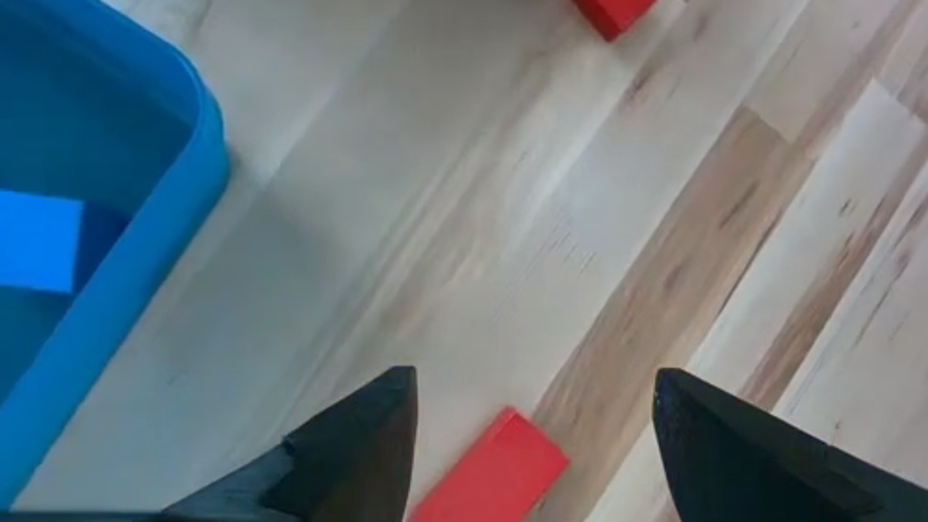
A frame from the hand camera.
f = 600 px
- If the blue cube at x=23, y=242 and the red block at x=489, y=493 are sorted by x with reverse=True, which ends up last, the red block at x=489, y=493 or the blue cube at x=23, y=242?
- The blue cube.
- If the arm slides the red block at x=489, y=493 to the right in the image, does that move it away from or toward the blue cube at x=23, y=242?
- Away from.
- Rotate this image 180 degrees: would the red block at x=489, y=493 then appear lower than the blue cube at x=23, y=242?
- No.
